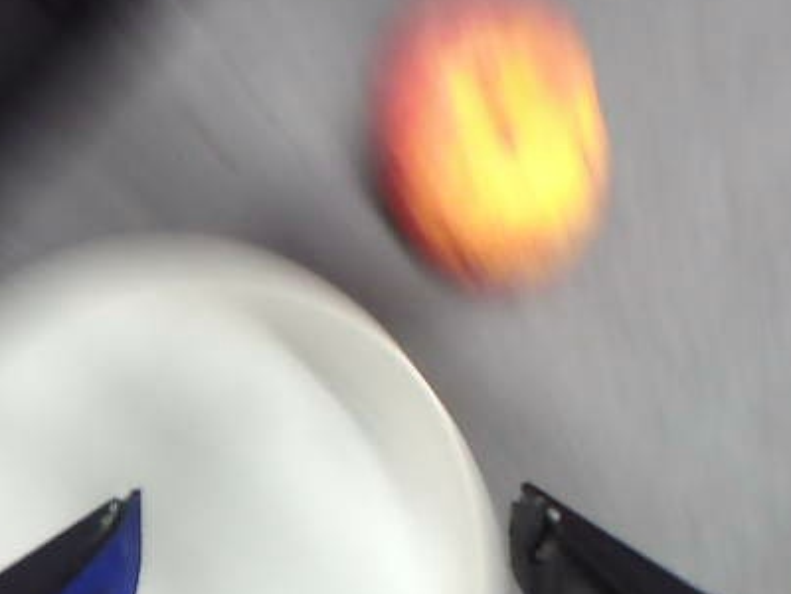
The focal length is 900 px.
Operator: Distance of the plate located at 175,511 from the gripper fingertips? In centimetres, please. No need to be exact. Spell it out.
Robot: Eighteen centimetres
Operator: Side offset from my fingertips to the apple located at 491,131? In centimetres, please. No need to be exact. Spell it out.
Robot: Right by five centimetres
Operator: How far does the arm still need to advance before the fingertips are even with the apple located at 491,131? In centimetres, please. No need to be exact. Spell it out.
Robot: Nineteen centimetres
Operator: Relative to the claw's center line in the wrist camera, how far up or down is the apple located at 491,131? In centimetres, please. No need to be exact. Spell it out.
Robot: Up by three centimetres
